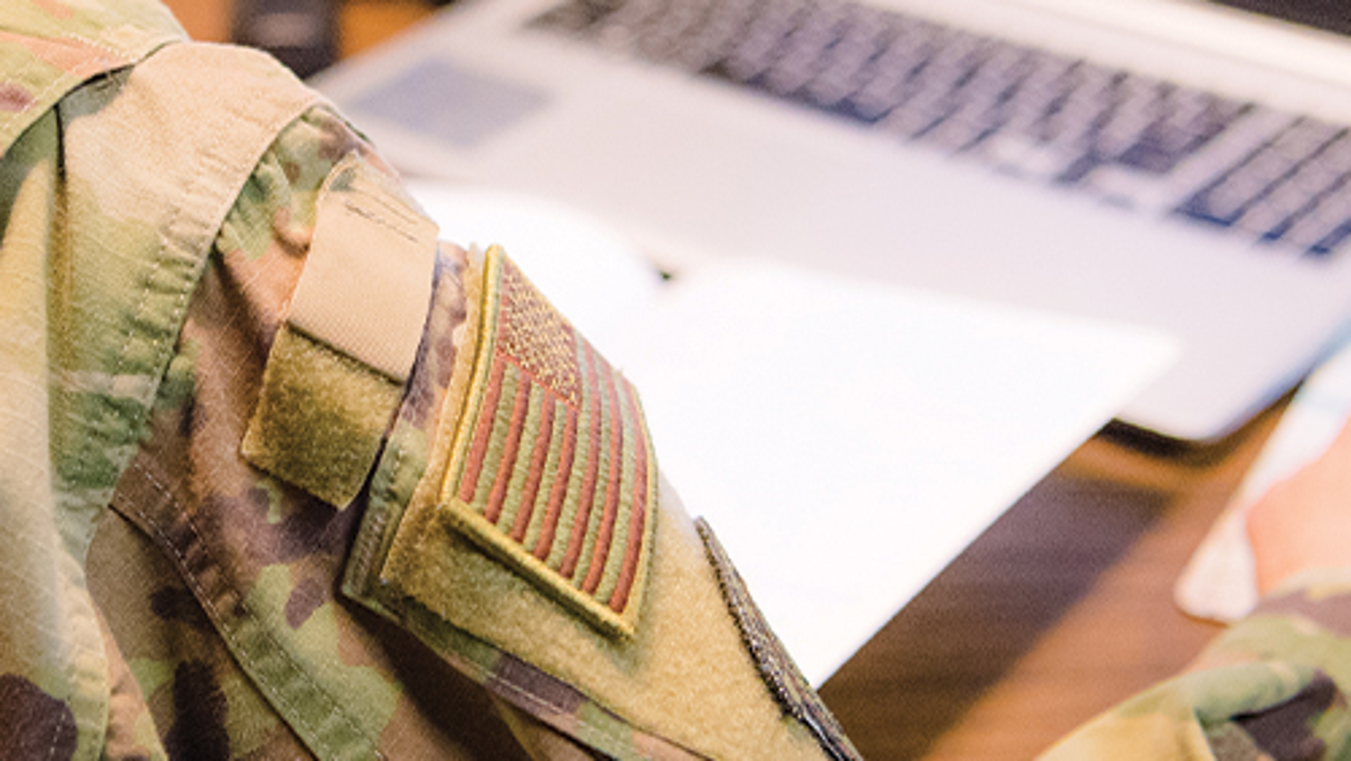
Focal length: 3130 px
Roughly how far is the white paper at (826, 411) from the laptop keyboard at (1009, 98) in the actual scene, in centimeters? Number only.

20.8

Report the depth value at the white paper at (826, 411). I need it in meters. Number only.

0.899

